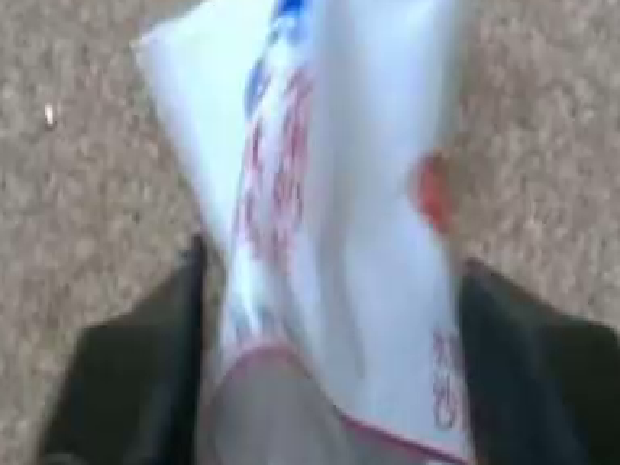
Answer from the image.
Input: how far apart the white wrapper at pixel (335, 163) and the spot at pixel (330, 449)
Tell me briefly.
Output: Best guess: 3.4 centimetres.
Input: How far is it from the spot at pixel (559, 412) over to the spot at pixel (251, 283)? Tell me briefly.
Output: approx 4.9 centimetres
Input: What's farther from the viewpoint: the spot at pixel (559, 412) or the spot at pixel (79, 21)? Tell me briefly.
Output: The spot at pixel (79, 21) sits farther back.
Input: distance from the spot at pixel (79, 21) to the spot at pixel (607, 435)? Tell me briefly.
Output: roughly 11.0 centimetres
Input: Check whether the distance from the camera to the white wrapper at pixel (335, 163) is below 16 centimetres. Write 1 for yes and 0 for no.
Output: 1
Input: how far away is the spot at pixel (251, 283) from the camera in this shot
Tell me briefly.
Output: Roughly 12.2 centimetres from the viewpoint.
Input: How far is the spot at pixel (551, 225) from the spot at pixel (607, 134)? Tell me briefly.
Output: The distance is about 1.7 centimetres.
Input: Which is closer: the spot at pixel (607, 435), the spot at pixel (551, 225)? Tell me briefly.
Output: It's the spot at pixel (607, 435).
